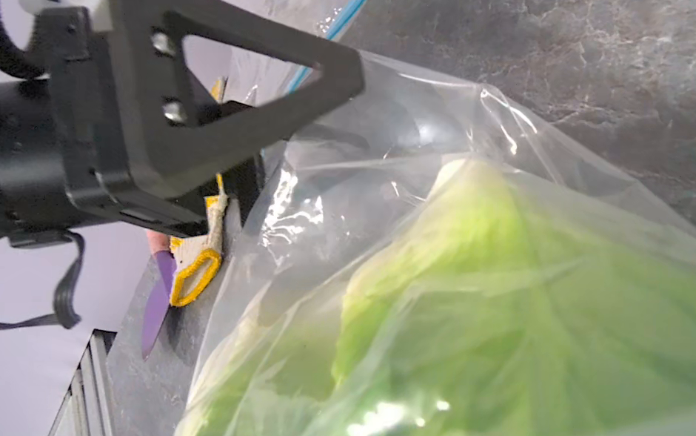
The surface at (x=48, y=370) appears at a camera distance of 69.8 centimetres.
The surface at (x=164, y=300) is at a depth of 52.6 centimetres.
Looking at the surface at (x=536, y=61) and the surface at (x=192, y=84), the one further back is the surface at (x=536, y=61).
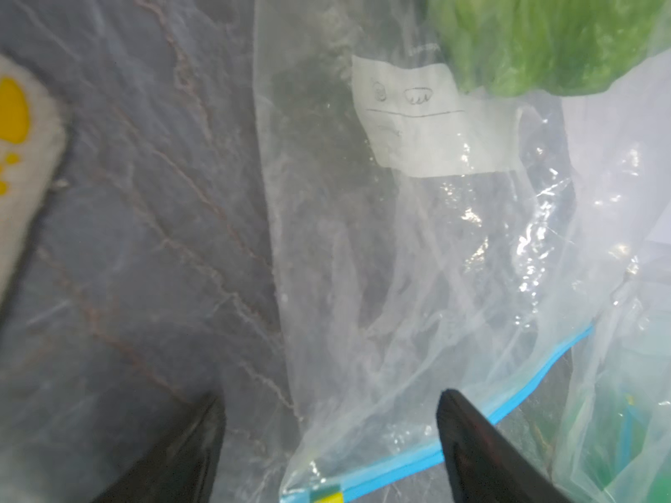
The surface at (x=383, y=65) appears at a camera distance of 13.4 centimetres.
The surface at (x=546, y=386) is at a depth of 28.3 centimetres.
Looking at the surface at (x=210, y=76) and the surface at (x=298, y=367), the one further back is the surface at (x=298, y=367).
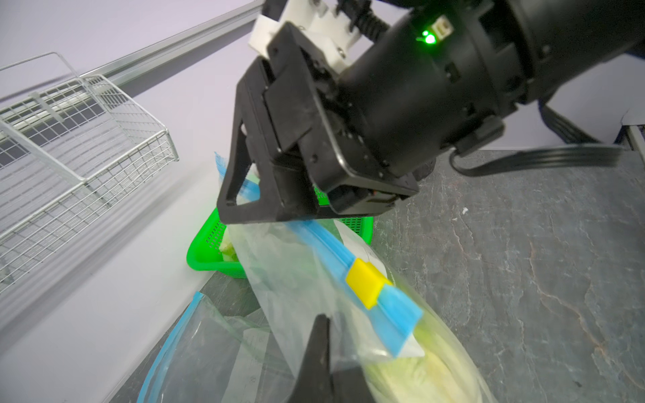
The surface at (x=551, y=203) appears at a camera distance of 37.7 centimetres.
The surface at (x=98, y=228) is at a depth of 40.3 centimetres.
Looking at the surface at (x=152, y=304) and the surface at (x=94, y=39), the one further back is the surface at (x=152, y=304).
